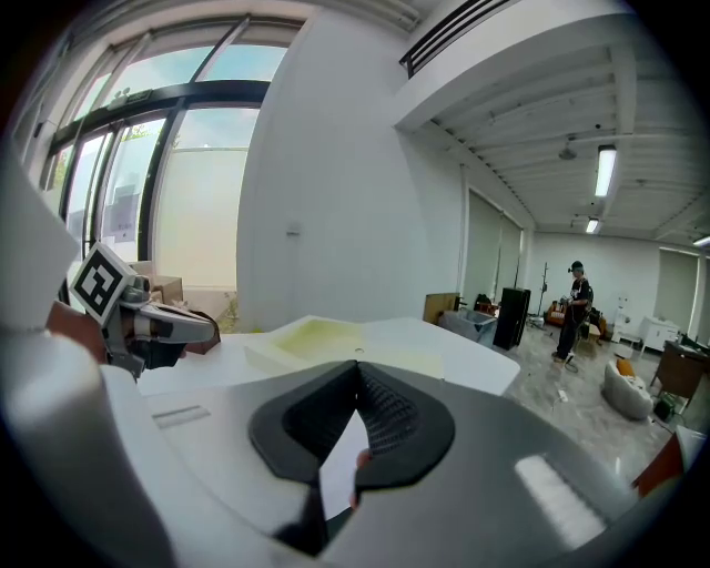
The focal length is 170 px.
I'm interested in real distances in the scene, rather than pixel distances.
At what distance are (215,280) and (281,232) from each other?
0.78 metres

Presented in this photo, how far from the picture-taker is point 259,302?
3.477ft

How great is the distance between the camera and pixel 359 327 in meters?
0.61

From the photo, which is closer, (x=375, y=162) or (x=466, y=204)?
(x=375, y=162)

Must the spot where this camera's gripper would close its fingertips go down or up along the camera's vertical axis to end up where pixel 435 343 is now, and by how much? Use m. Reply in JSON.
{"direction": "down", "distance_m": 0.192}

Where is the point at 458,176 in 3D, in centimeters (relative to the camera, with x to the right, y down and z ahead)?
(128.5, -132.9, 176.1)

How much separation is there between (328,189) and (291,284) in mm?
755

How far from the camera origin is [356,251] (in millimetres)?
1320

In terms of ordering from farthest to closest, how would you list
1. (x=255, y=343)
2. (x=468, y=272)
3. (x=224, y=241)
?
(x=468, y=272) → (x=224, y=241) → (x=255, y=343)

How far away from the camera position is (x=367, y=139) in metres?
1.20

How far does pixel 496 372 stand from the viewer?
0.39 meters

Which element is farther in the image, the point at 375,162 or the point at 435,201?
the point at 435,201

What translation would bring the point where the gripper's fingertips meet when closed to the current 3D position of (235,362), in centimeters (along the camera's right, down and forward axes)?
(-34.9, 18.5, 28.8)

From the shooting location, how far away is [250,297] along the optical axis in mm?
1022

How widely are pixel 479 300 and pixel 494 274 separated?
77.7cm

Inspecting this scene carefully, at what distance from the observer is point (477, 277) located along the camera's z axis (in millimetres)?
2505

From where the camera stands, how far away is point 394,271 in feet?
4.94

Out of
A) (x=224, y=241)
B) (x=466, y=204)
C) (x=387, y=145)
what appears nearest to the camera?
(x=224, y=241)

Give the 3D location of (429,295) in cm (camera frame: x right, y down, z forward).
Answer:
(77.9, 16.5, 174.2)

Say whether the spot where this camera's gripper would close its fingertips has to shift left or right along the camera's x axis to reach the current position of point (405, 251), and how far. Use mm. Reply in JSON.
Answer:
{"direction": "right", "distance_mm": 448}

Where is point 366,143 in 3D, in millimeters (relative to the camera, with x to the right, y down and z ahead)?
(70, -1176, 1204)

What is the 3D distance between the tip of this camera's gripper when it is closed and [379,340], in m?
0.55

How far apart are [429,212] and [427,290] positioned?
826mm

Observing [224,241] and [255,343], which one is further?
[224,241]

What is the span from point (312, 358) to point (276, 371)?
12.7cm

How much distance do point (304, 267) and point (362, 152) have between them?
3.501 ft

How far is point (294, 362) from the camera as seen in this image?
35.6cm
